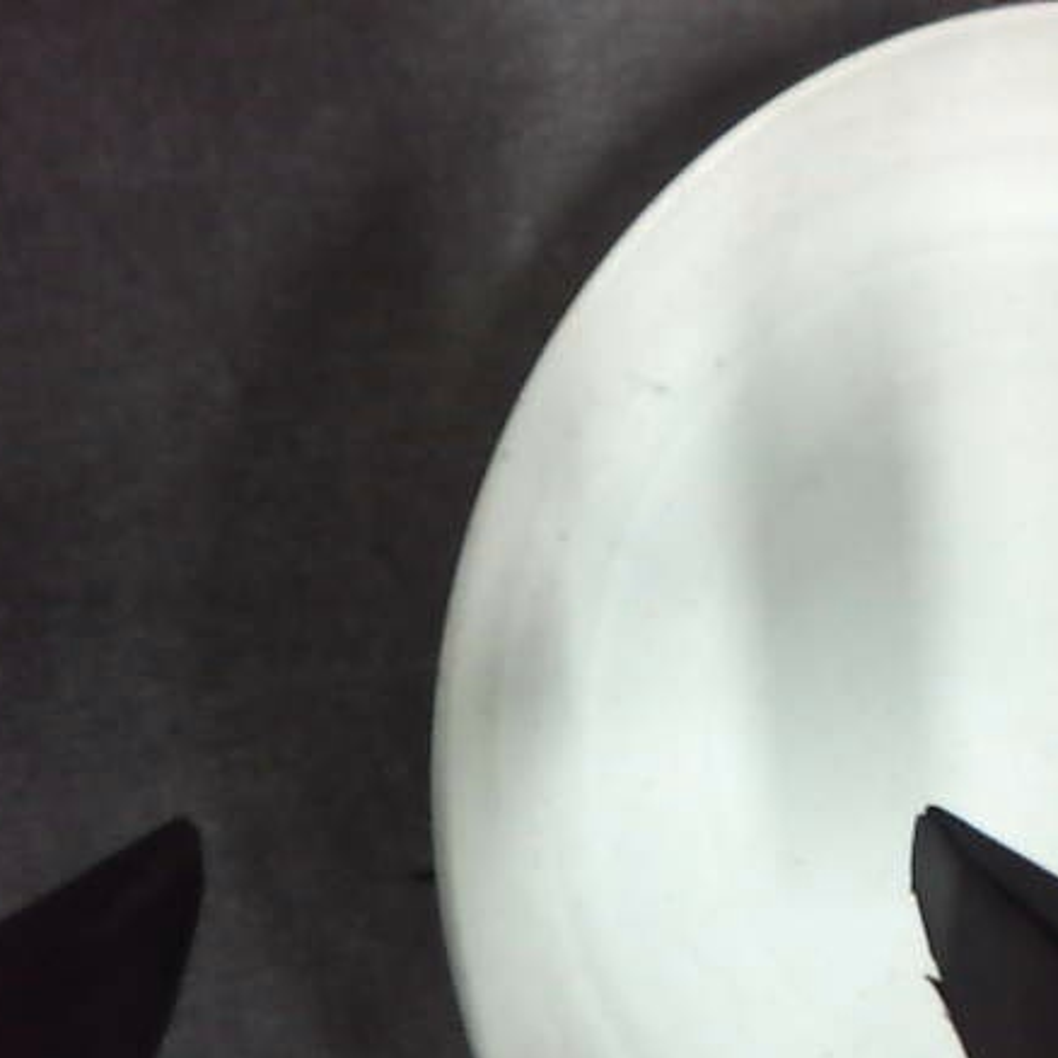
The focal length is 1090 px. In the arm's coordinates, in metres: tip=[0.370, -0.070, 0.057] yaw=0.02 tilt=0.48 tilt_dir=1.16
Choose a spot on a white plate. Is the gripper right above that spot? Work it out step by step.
White plate: at (899, 489)
Where the gripper would land: (541, 823)
Error right in the picture ≈ 0.058 m
Error up in the picture ≈ 0.046 m
Picture right, in the arm's axes = (cos(yaw), sin(yaw)) = (cos(0.02), sin(0.02)) = (1.000, 0.020)
Picture up, in the arm's axes = (-sin(yaw), cos(yaw)) = (-0.020, 1.000)
Move = error right × picture right + error up × picture up = 0.058 × (1.000, 0.020) + 0.046 × (-0.020, 1.000) = (0.057, 0.047) m
Target = tip + move = (0.370, -0.070) + (0.057, 0.047) = (0.427, -0.023) m
Length of the move = √(0.057² + 0.047²) = 0.074 m
Lined up (within 0.02 m)? 0.074 ≥ 0.02, so no
